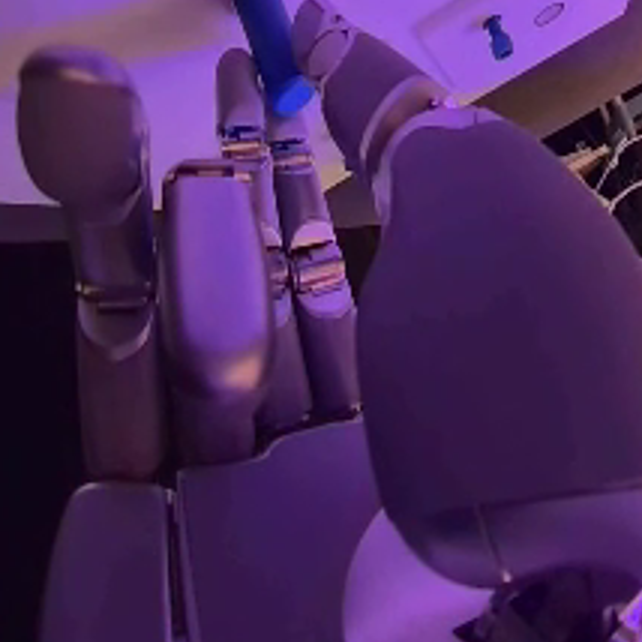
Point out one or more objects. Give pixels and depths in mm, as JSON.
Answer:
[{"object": "small blue peg", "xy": [268, 43], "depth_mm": 116}]

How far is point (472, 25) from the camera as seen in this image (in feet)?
0.635

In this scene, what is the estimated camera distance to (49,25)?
11.2 centimetres

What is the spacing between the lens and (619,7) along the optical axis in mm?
224

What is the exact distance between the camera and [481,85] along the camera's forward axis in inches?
11.36

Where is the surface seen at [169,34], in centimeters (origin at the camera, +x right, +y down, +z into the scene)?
(-6.5, -8.7, 13.9)

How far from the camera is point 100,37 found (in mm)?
127

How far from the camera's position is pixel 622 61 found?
359mm

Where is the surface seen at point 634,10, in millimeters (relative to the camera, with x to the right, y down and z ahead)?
(282, -208, 239)

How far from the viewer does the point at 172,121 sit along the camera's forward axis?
0.197 meters

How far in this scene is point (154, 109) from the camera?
0.182m
